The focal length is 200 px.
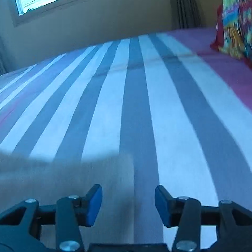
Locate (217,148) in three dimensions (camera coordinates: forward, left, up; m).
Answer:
(0.234, -0.118, -0.027)

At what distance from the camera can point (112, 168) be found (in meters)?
0.223

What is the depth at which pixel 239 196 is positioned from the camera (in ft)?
0.562

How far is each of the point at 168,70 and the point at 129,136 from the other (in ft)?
0.928

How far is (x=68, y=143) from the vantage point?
0.315m

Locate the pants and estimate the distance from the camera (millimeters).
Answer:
[33,183], 226 millimeters

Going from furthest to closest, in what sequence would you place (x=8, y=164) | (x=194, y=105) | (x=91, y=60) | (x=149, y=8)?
(x=149, y=8) → (x=91, y=60) → (x=194, y=105) → (x=8, y=164)

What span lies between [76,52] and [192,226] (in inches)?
46.20

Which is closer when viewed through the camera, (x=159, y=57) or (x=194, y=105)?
(x=194, y=105)

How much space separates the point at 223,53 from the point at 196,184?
55.3 centimetres

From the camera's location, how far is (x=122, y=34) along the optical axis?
5.976 ft

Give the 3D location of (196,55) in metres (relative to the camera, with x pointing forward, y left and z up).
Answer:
(0.592, -0.229, 0.236)

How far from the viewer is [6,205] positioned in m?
0.212

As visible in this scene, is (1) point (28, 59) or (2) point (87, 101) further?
(1) point (28, 59)

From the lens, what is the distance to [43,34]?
1768 millimetres

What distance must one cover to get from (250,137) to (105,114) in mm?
250

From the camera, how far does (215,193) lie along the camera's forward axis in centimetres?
18.2

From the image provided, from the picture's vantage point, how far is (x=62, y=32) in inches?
70.16
